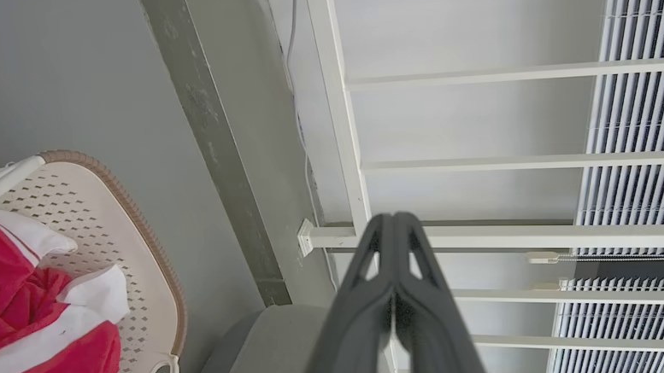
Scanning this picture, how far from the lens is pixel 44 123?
51.2 centimetres

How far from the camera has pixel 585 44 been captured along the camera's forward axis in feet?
2.80

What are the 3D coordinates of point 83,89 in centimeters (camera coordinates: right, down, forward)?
(-31.5, -12.4, 56.3)

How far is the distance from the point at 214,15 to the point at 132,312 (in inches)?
19.18

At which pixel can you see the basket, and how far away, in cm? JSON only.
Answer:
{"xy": [79, 199], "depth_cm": 43.4}

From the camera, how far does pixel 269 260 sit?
3.007 ft

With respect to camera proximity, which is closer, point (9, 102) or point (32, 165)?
point (32, 165)

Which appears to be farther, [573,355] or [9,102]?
[573,355]

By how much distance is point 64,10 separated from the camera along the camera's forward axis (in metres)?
0.54

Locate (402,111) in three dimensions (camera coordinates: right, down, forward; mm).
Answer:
(177, -189, 1032)

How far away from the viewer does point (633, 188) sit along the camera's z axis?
0.80m

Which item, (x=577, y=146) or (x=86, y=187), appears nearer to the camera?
(x=86, y=187)

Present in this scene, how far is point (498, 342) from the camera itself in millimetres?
1105

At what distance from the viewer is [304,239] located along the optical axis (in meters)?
1.04

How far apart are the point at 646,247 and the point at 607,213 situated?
147 mm

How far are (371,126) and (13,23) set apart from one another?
2.445 ft

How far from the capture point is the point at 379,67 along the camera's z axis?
100.3 centimetres

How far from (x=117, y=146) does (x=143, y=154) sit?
51mm
